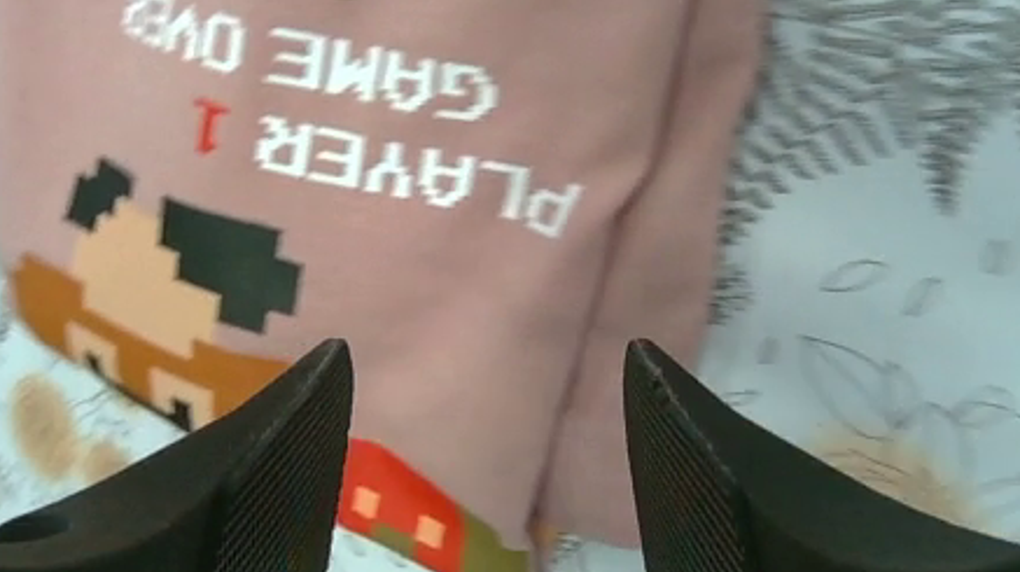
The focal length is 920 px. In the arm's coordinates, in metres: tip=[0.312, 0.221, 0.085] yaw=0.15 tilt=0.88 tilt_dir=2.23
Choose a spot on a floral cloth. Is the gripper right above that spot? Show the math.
Floral cloth: pixel (976, 302)
Where the gripper would land: (629, 301)
Gap right in the image ≈ 0.068 m
Gap up in the image ≈ 0.005 m
Image right, in the arm's axes = (cos(yaw), sin(yaw)) = (cos(0.15), sin(0.15)) = (0.989, 0.149)
Image up, in the arm's axes = (-sin(yaw), cos(yaw)) = (-0.149, 0.989)
Move = gap right * image right + gap up * image up = 0.068 * (0.989, 0.149) + 0.005 * (-0.149, 0.989) = (0.067, 0.015) m
Target = tip + move = (0.312, 0.221) + (0.067, 0.015) = (0.379, 0.236) m
Distance to move = sqrt(0.067^2 + 0.015^2) = 0.069 m
Lined up (within 0.02 m)? 0.069 >= 0.02, so no
